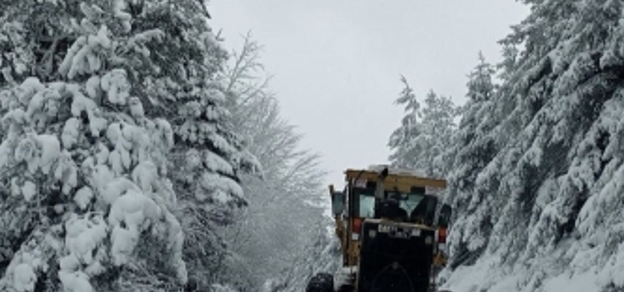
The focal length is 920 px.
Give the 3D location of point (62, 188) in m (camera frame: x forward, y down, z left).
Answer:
(14.03, 0.64, 3.73)

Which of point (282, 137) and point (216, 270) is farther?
point (282, 137)

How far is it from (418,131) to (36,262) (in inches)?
1389

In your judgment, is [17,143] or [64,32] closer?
[17,143]

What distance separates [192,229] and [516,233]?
9587 mm

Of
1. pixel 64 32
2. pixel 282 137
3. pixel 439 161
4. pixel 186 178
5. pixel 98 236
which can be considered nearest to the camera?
pixel 98 236

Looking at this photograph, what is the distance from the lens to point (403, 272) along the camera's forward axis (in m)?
13.2

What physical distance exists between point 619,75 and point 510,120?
418 centimetres

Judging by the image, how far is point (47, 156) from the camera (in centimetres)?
1374

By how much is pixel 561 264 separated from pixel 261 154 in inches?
944

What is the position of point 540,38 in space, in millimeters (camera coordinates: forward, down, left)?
(25679, -3032, -6434)

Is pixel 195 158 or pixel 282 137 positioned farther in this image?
pixel 282 137

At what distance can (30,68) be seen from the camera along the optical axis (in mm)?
19633

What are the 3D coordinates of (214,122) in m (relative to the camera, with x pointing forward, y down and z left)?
(25.94, -0.65, 2.71)

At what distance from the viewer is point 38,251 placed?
532 inches

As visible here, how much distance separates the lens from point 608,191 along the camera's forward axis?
14902 millimetres

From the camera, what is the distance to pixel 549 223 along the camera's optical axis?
22.1 meters

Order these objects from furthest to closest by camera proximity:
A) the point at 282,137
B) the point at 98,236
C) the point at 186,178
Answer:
the point at 282,137, the point at 186,178, the point at 98,236

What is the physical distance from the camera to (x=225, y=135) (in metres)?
26.7

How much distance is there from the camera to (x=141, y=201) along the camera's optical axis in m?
13.6

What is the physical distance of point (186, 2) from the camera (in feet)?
71.2

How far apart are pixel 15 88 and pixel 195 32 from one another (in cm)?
798

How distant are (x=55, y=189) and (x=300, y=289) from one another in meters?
35.1
